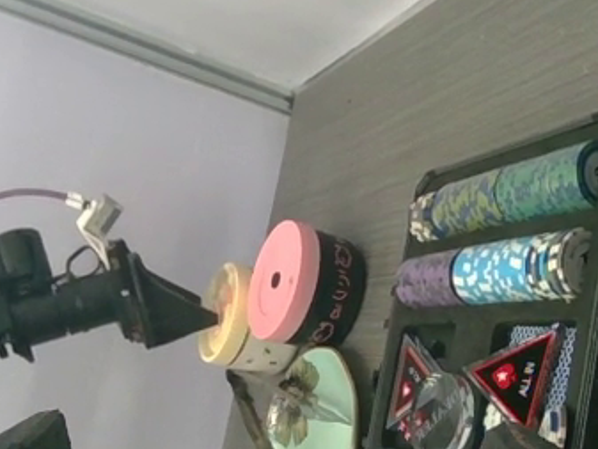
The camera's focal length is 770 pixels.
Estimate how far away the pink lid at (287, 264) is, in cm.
75.1
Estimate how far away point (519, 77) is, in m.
0.594
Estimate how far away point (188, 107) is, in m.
1.070
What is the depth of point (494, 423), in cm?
46.4
